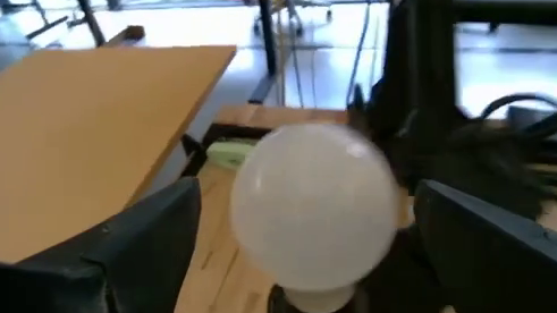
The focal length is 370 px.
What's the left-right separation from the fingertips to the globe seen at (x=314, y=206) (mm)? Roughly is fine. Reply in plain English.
Best guess: 7 mm right.
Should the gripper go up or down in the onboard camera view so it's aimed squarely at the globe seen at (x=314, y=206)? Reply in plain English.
Shift down.
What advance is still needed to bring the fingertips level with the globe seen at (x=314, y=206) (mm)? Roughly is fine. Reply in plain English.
Something like 18 mm.
